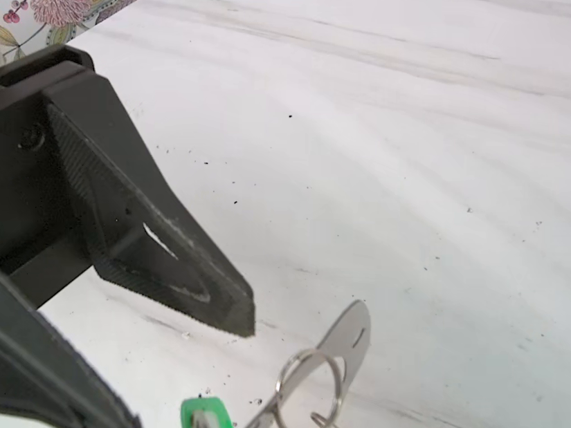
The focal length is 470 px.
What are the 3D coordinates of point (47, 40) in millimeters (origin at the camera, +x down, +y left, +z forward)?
(-235, 343, 620)

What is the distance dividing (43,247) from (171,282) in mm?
49

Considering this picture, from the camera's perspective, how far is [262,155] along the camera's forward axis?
465 mm

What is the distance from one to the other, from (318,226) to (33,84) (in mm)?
313

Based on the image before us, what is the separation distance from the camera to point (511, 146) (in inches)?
18.00

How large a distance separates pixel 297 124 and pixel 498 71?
0.203m

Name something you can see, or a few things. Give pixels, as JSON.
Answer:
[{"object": "keyring", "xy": [347, 340]}, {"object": "green-tagged ring", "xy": [207, 420]}]

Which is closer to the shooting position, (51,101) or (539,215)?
(51,101)

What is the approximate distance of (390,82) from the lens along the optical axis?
506 mm

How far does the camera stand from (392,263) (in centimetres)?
40.0

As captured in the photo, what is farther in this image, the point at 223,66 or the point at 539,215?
the point at 223,66

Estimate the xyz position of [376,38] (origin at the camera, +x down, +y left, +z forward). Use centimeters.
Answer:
(-18.3, -9.6, 54.3)

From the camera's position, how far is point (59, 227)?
14.8cm

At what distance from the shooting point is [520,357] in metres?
0.360

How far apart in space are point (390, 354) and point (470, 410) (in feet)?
0.191

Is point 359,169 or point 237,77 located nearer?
point 359,169

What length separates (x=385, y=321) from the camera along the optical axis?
37.5 centimetres

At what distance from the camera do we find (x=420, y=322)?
1.228 ft
